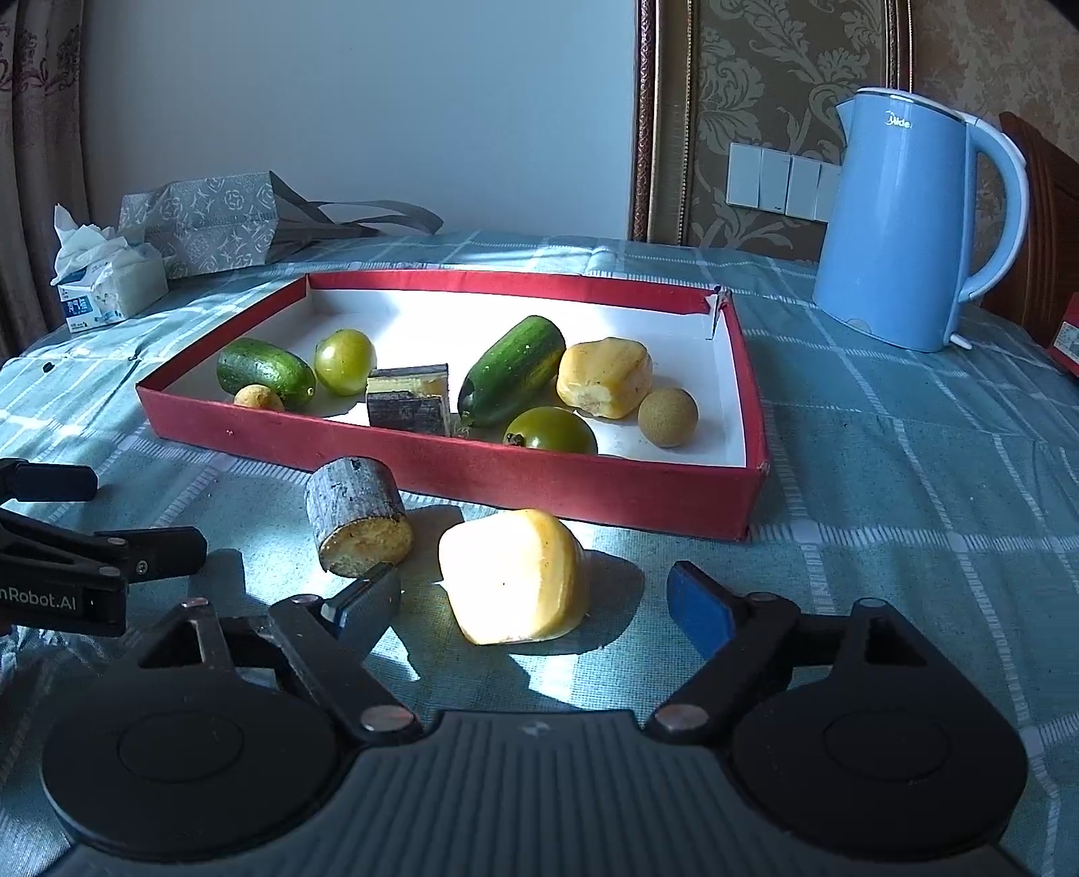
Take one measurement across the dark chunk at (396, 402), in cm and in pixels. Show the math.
Physical size ≈ 3.5 cm
Edges: (366, 404), (448, 399)
Size in pixels = √((448 - 366)² + (404 - 399)²) = 82 px
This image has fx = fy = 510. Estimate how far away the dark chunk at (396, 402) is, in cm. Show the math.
Distance from the camera = focal length · physical size / size in pixels = 510 · 3.5 / 82 = 21.8 cm
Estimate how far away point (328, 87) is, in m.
0.623
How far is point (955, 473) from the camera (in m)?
0.212
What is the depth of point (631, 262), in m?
0.492
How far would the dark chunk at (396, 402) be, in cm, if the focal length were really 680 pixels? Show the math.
Distance from the camera = focal length · physical size / size in pixels = 680 · 3.5 / 82 = 29.0 cm
